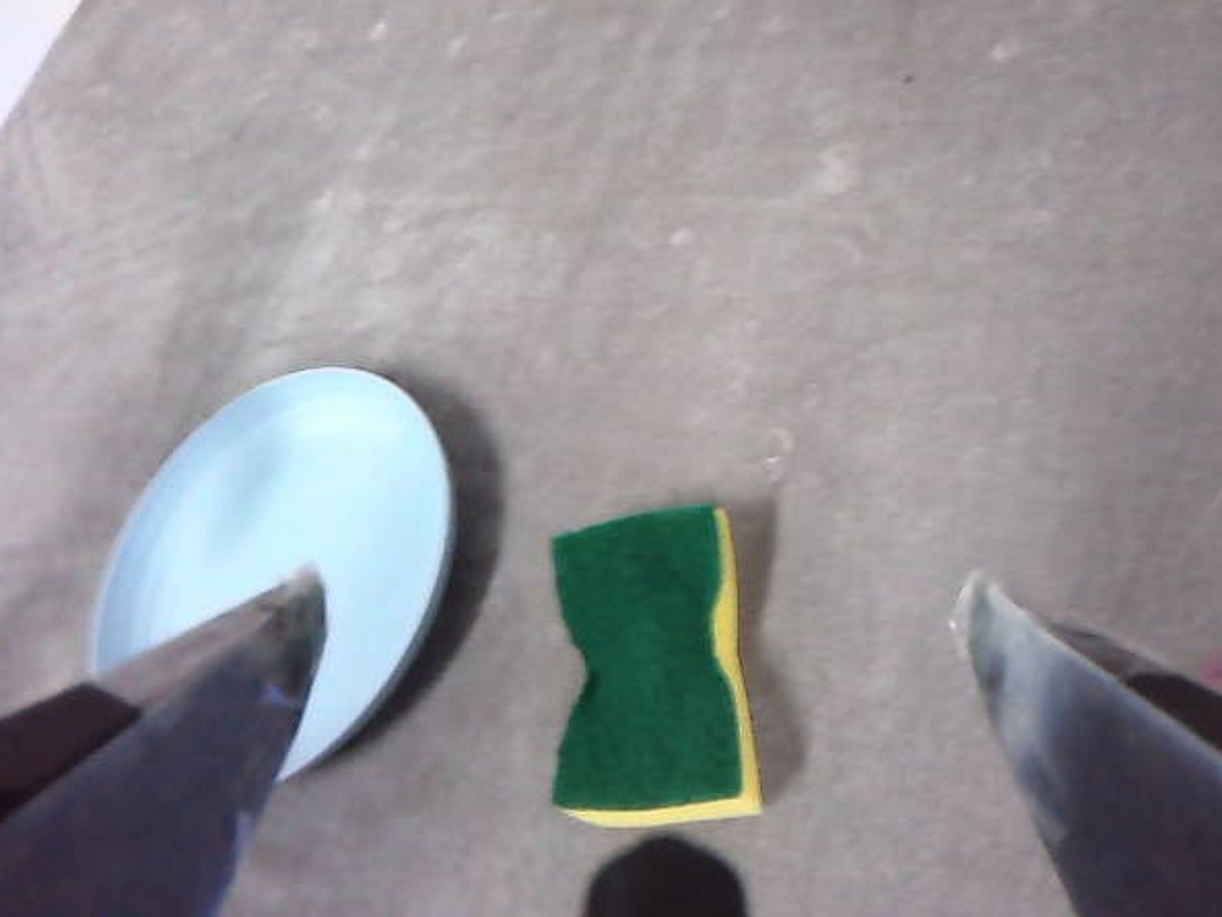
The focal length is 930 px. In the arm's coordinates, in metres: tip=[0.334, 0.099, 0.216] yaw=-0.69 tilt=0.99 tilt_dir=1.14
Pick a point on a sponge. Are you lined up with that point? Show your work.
Sponge: pixel (660, 732)
Where the gripper would land if it went straight down: (887, 831)
Gap right in the image: about -0.063 m
Gap up in the image: about 0.028 m
Image right, in the arm's axes = (cos(yaw), sin(yaw)) = (cos(-0.69), sin(-0.69)) = (0.771, -0.637)
Image up, in the arm's axes = (-sin(yaw), cos(yaw)) = (0.637, 0.771)
Move = gap right * image right + gap up * image up = -0.063 * (0.771, -0.637) + 0.028 * (0.637, 0.771) = (-0.031, 0.062) m
Goal = tip + move = (0.334, 0.099) + (-0.031, 0.062) = (0.303, 0.161) m
Length of the move = sqrt((-0.031)^2 + 0.062^2) = 0.069 m
Lined up (within 0.02 m)? 0.069 >= 0.02, so no
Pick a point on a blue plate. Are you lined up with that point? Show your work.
Blue plate: pixel (320, 468)
Where the gripper would land if it went straight down: (887, 831)
Gap right in the image: about -0.251 m
Gap up in the image: about 0.177 m
Image right, in the arm's axes = (cos(yaw), sin(yaw)) = (cos(-0.69), sin(-0.69)) = (0.771, -0.637)
Image up, in the arm's axes = (-sin(yaw), cos(yaw)) = (0.637, 0.771)
Move = gap right * image right + gap up * image up = -0.251 * (0.771, -0.637) + 0.177 * (0.637, 0.771) = (-0.081, 0.296) m
Goal = tip + move = (0.334, 0.099) + (-0.081, 0.296) = (0.253, 0.395) m
Length of the move = sqrt((-0.081)^2 + 0.296^2) = 0.307 m
Lined up (within 0.02 m)? 0.307 >= 0.02, so no
